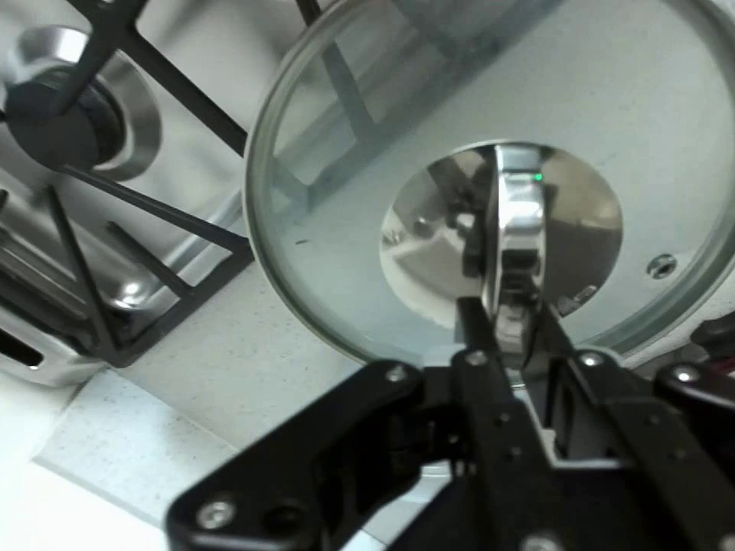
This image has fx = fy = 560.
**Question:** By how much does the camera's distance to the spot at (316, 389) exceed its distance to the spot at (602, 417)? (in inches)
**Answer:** 17.0 in

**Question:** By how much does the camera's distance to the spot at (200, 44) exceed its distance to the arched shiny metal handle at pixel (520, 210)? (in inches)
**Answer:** 7.6 in

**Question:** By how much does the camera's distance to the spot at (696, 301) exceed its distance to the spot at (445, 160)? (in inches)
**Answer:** 1.2 in

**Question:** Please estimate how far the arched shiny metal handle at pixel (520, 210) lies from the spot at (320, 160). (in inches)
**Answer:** 2.6 in

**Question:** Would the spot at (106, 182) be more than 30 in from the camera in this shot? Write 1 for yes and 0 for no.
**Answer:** 0

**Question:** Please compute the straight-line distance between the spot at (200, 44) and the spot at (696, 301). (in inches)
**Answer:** 12.1 in

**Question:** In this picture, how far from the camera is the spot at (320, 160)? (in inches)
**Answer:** 7.2 in

